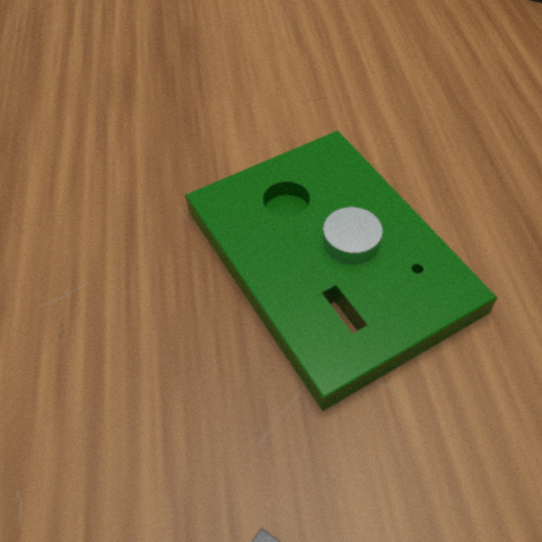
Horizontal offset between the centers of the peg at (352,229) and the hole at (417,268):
1 in
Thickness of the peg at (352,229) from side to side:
1 in
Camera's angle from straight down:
36°
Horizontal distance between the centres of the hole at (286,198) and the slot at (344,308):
2 in
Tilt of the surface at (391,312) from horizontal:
0°
